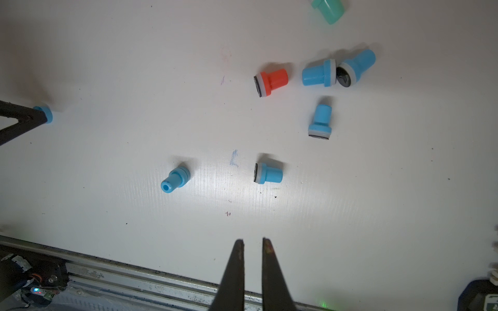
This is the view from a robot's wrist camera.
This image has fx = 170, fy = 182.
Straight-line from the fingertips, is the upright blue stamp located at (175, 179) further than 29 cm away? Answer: nope
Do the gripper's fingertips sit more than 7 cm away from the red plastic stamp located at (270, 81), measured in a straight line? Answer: yep
